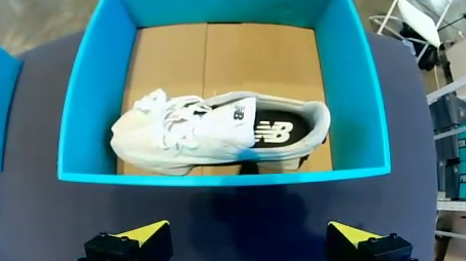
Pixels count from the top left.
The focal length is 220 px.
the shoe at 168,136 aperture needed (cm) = 8
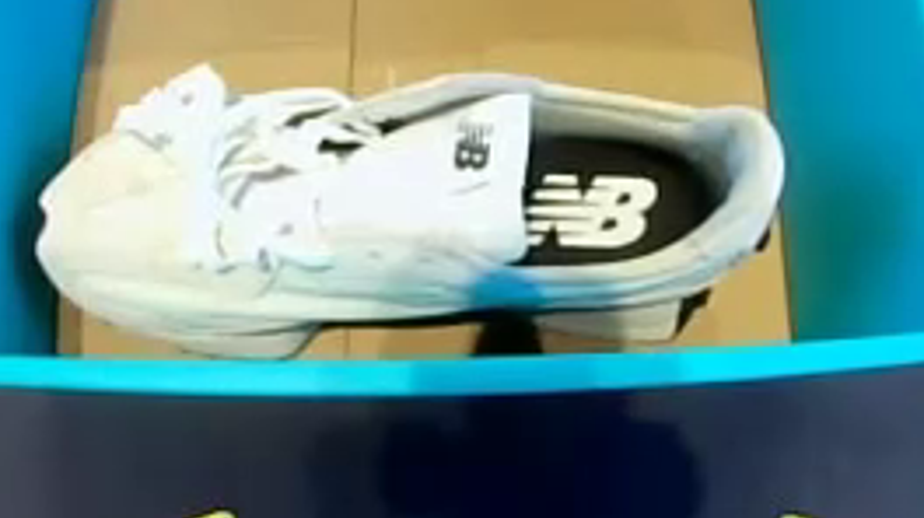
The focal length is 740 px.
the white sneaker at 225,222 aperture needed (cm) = 8
